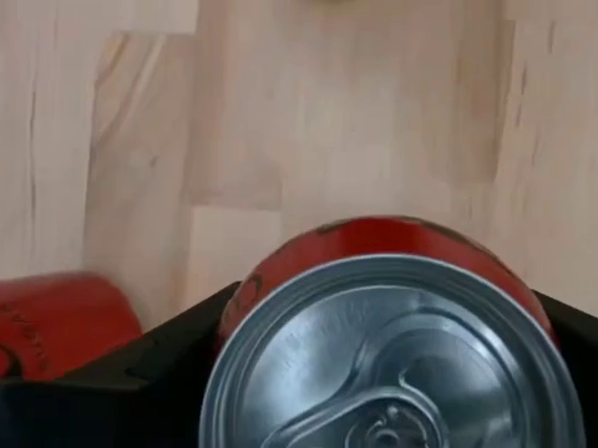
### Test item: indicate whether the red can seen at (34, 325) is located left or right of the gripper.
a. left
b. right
a

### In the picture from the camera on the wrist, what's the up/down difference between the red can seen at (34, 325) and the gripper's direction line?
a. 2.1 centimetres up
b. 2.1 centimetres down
b

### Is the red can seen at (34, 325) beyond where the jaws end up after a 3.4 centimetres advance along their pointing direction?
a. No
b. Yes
a

